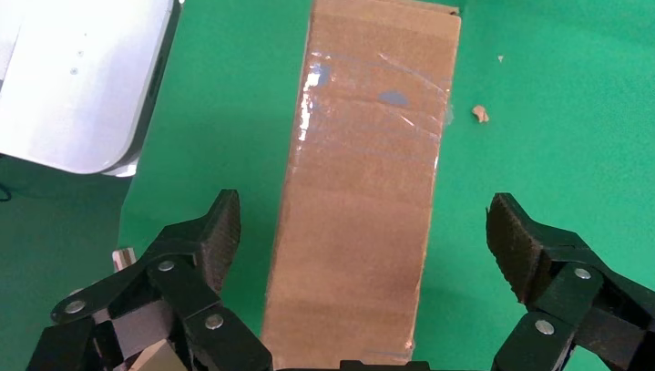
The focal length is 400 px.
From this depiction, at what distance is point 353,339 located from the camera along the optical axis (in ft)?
0.435

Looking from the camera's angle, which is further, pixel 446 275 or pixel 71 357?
pixel 446 275

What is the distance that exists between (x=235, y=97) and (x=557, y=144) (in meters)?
0.297

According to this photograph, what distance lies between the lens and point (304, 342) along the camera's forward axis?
133 mm

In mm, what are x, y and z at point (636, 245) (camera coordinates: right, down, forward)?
(275, 54, 342)

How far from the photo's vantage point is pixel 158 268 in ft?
0.333

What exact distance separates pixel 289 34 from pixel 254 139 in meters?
0.104

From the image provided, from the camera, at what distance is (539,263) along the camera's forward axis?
0.114m

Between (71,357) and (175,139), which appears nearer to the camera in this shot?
(71,357)

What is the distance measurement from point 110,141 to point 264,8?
0.222m

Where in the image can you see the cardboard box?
[362, 140]

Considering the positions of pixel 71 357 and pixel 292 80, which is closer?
pixel 71 357

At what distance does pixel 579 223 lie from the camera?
0.346 m

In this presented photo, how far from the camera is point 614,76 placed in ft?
1.147

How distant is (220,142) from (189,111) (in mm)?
41

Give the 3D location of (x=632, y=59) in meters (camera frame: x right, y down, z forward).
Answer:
(0.279, -0.115, 0.349)

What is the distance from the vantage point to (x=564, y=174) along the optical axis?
1.144 ft

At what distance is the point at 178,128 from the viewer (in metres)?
0.375
